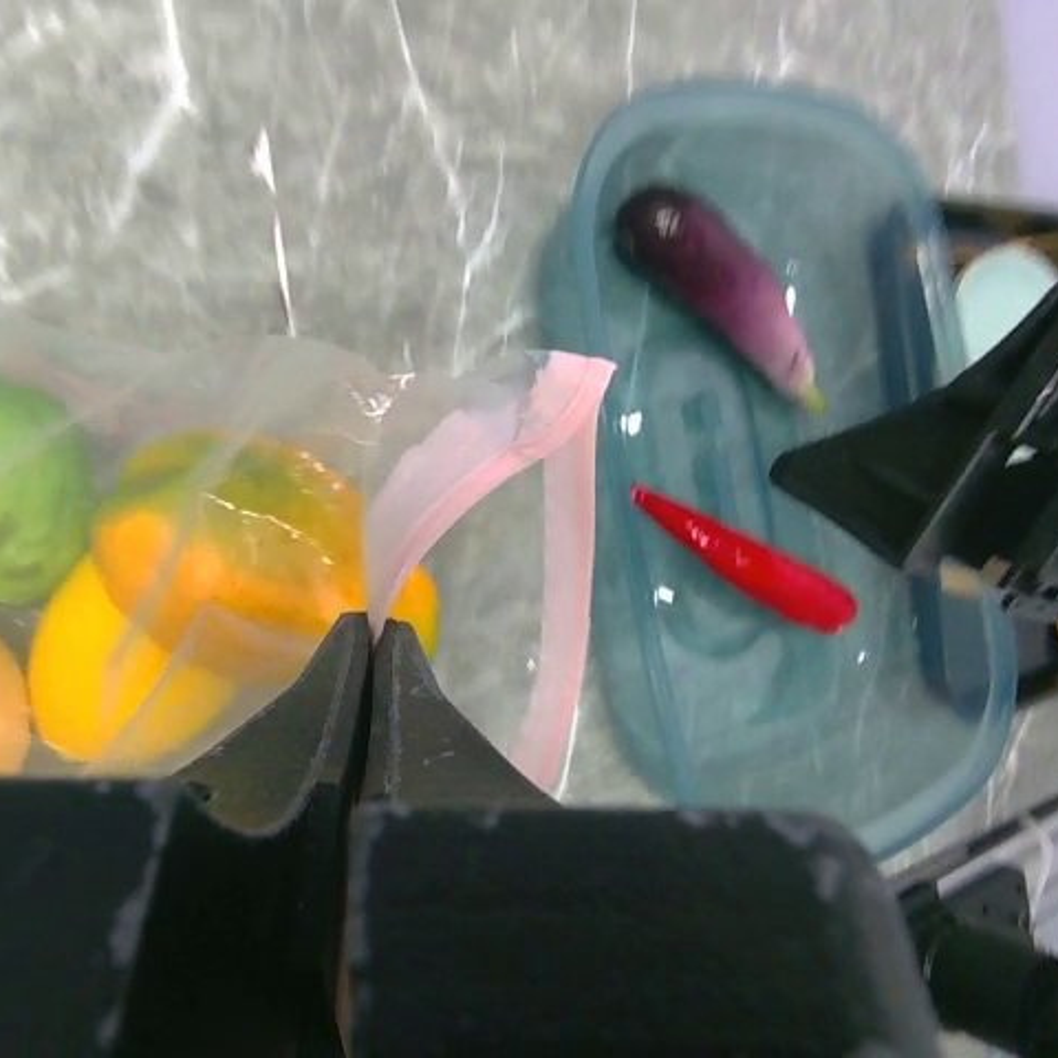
Q: If a zoomed-in crop is centered on the yellow fruit at pixel [93, 671] and I want it on the orange at pixel [258, 549] instead, which way do I slide the crop, right or left?
A: Right.
Q: Which direction should a lid resting on the orange at pixel [258, 549] be shifted in the image to cover the purple eggplant instead, left or right?
A: Right.
Q: Suppose the yellow fruit at pixel [93, 671] is centered in the frame; which way should the camera turn to center the purple eggplant instead, left or right?
A: Right.
Q: Pulled directly away from the camera, would the orange at pixel [258, 549] lead the way ahead of the purple eggplant?
A: No.
Q: Suppose the lens is sharp at the distance of the yellow fruit at pixel [93, 671]. Is the purple eggplant blurry from being in front of the focus or behind the focus?
A: Behind the focus.
